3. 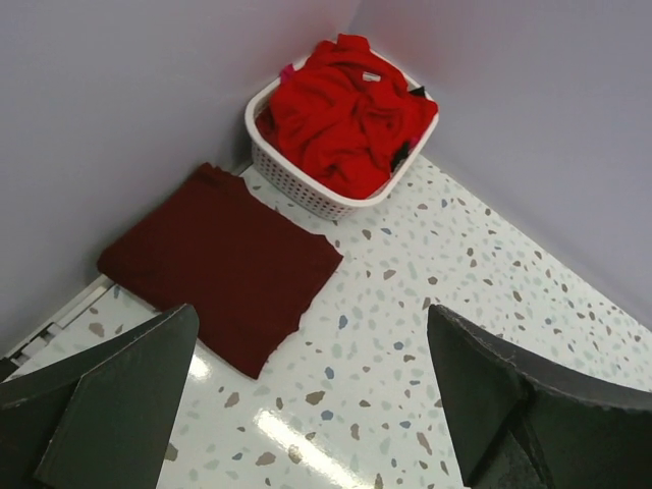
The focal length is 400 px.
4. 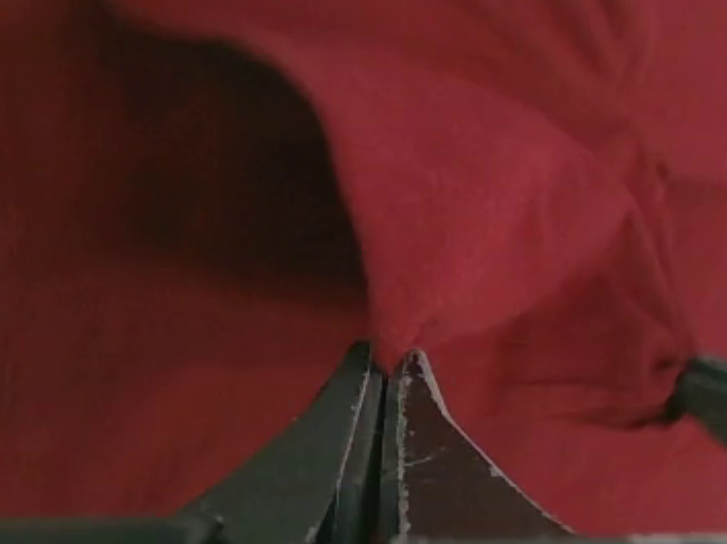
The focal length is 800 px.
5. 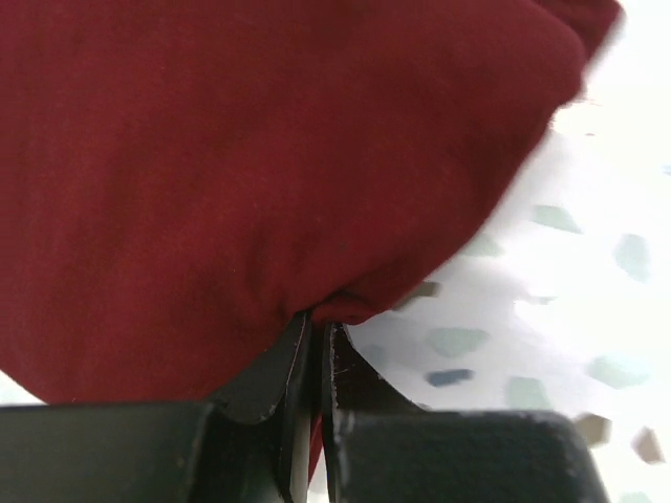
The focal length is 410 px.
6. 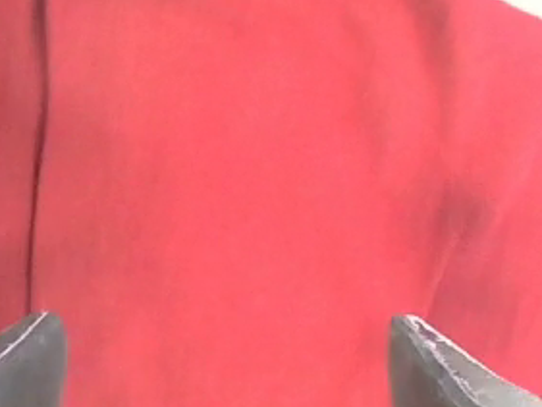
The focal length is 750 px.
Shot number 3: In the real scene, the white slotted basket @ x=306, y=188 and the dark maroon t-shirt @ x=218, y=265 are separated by 0.164 m, point to point.
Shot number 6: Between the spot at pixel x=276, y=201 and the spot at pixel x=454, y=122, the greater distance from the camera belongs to the spot at pixel x=454, y=122.
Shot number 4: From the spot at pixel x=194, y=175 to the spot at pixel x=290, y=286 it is 0.044 m.
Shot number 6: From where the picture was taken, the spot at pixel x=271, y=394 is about 0.300 m away.
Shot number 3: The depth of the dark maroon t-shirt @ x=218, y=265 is 0.506 m.
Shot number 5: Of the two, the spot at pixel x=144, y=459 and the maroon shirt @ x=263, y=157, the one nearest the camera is the spot at pixel x=144, y=459.
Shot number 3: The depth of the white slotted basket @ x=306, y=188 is 0.570 m.
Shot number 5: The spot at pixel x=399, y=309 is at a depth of 0.143 m.
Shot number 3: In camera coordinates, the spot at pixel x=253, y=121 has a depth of 0.543 m.
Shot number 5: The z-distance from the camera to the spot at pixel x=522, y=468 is 0.031 m.
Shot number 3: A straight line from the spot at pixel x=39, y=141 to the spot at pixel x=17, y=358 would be 0.257 m long.
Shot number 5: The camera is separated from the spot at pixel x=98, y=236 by 0.162 m.
